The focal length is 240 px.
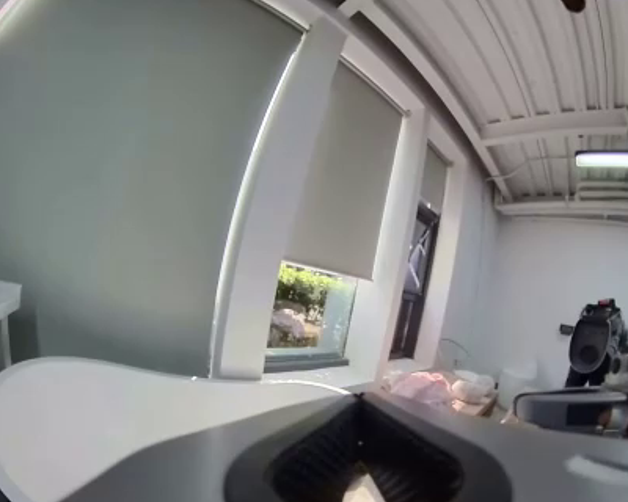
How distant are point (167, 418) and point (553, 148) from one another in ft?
11.770

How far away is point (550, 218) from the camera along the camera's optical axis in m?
2.201

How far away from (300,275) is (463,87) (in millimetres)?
2047

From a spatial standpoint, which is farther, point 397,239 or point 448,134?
point 448,134

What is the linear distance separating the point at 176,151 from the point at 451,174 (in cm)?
237.1

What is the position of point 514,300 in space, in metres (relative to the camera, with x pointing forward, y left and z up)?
(2.350, -2.580, -0.590)

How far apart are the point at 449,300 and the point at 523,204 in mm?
1723

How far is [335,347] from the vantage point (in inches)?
66.98

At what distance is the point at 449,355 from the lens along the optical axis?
6.576ft

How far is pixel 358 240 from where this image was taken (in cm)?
153.7

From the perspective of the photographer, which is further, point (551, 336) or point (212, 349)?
point (551, 336)

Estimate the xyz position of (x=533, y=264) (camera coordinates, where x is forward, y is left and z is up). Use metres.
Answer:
(2.275, -2.809, -0.096)

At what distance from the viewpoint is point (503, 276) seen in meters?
2.541

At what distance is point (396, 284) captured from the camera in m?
1.490

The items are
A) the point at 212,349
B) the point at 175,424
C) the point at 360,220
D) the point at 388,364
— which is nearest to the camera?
the point at 175,424

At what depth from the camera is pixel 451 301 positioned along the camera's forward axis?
6.411ft

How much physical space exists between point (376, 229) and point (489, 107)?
1638mm

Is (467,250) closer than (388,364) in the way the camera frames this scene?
No

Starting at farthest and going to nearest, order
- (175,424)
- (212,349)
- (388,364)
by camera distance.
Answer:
(388,364) → (212,349) → (175,424)

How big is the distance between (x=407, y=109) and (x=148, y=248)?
78.57 inches

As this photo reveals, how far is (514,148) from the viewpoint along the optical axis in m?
1.950

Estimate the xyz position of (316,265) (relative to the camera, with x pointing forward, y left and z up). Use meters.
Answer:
(1.358, -0.012, -0.085)

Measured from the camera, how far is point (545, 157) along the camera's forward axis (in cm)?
177.8
